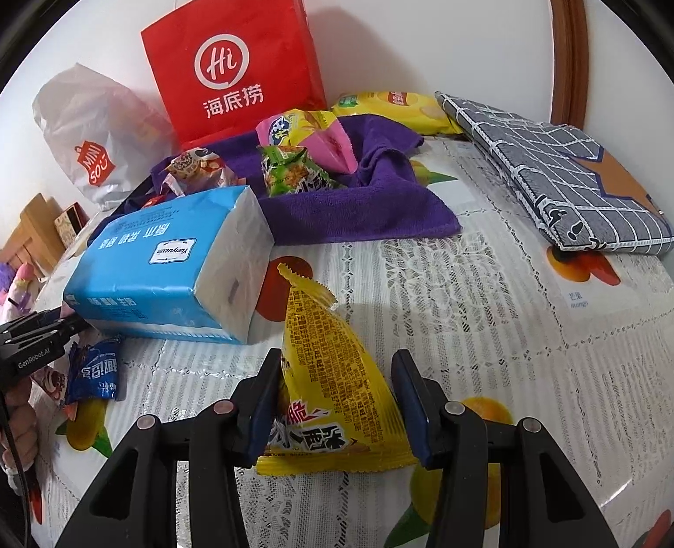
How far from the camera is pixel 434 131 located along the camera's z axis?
1.017 feet

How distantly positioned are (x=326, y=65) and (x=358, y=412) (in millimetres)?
472

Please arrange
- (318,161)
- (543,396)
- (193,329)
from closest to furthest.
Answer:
(543,396) → (193,329) → (318,161)

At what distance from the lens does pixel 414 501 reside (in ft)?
0.249

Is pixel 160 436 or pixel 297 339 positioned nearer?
pixel 160 436

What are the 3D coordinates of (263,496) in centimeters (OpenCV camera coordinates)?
(-3.2, 9.5, 8.4)

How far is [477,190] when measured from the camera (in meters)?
0.211

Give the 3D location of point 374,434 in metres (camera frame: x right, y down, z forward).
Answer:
(0.014, 0.060, 0.088)

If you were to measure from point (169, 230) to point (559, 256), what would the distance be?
0.255 metres

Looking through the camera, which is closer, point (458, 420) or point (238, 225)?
point (458, 420)

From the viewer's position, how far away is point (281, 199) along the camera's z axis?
0.171 m

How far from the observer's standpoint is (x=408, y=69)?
341 mm

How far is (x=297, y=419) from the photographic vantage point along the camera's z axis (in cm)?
8.7

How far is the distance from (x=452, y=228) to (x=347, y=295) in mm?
90

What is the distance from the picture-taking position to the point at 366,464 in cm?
9.0

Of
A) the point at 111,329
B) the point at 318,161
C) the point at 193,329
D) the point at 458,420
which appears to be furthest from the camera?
the point at 318,161

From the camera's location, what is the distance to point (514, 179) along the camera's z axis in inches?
7.20

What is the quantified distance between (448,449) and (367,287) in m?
0.107

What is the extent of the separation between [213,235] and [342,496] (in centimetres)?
13.1

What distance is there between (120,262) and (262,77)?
285 millimetres

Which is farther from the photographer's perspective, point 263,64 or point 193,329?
point 263,64

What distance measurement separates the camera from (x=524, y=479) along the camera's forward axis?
0.134ft

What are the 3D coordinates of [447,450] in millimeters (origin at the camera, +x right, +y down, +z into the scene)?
(32, 50, 60)
